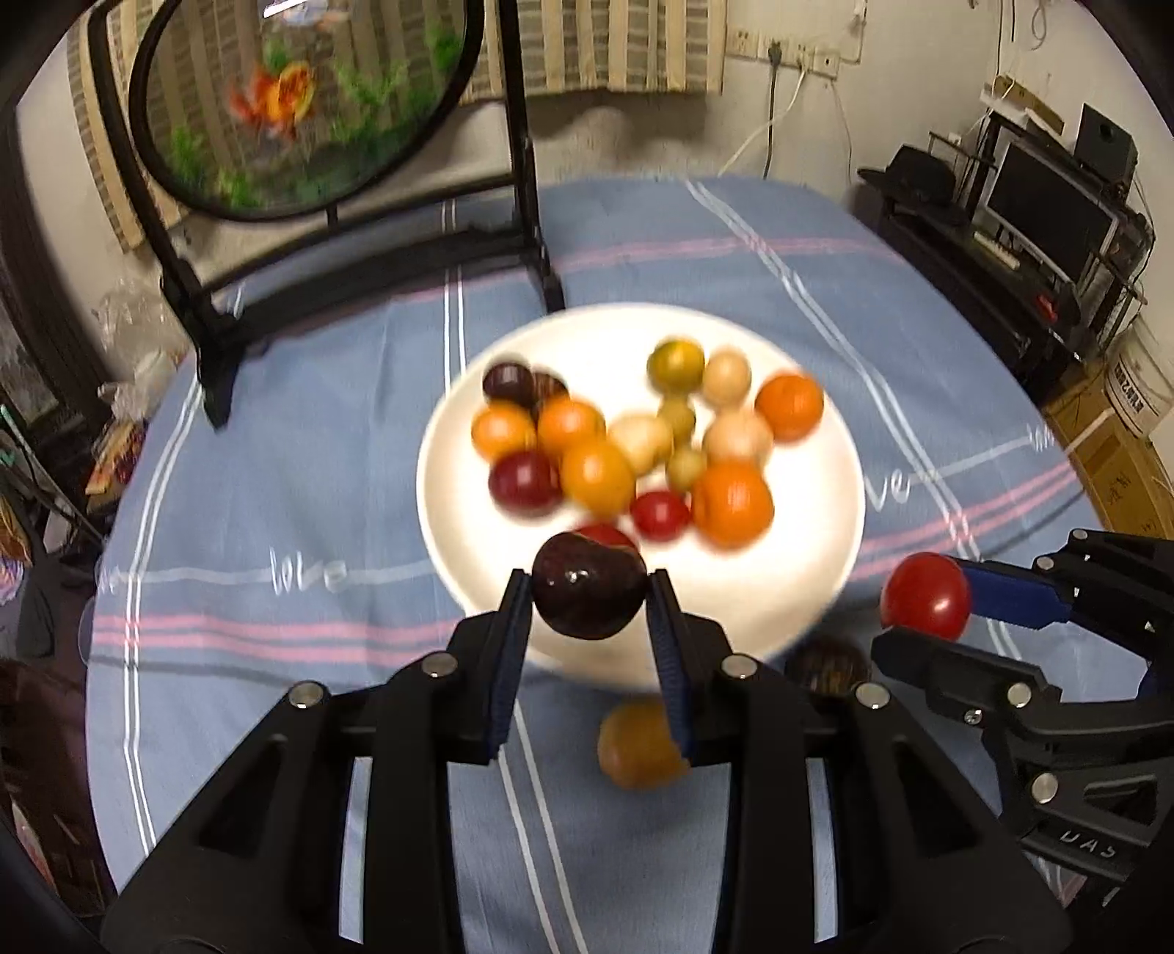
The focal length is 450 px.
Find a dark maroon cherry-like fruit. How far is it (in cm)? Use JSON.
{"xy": [588, 588], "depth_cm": 10.9}
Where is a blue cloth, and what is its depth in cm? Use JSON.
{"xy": [266, 558], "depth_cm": 23.7}
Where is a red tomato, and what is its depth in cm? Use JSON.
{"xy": [927, 591], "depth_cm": 9.5}
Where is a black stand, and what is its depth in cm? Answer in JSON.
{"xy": [221, 339], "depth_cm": 32.4}
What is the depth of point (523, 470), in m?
0.225
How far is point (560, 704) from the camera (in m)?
0.197
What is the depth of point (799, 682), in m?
0.182
